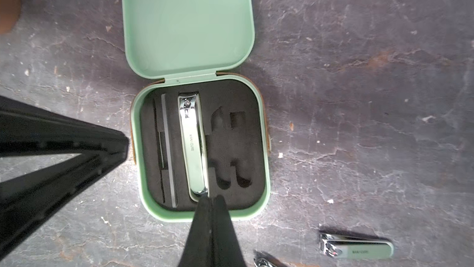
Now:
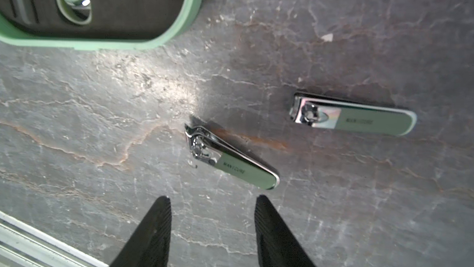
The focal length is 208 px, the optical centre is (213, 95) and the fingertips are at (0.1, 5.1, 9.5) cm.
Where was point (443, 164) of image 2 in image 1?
out of view
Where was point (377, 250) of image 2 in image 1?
out of view
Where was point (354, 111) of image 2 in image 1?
[356, 246]
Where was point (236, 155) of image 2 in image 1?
out of view
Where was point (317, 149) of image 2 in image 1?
out of view
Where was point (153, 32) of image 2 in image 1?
[244, 206]
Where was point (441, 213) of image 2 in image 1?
out of view
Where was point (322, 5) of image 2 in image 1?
[324, 185]
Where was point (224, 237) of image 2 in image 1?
out of view
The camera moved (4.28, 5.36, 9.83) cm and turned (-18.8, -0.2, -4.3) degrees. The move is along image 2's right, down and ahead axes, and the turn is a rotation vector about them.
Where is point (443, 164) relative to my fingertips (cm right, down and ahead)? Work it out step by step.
Same point in image 1: out of view, so can't triangulate
Estimated depth ≈ 10.6 cm
Right of the camera ≈ 11.8 cm
Down from the camera ≈ 3.3 cm
From the fingertips = (right, down, depth) - fingertips = (11.8, 3.3, 10.6) - (0.1, 5.1, 9.5) = (11.7, -1.8, 1.1) cm
Between the fingers? no
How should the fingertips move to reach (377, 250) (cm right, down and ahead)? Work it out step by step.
Same point in image 1: out of view, so can't triangulate
Estimated depth ≈ 12.9 cm
Right of the camera ≈ 10.2 cm
Down from the camera ≈ 9.0 cm
From the fingertips = (right, down, depth) - fingertips = (10.2, 9.0, 12.9) - (0.1, 5.1, 9.5) = (10.1, 3.9, 3.4) cm
Between the fingers? no
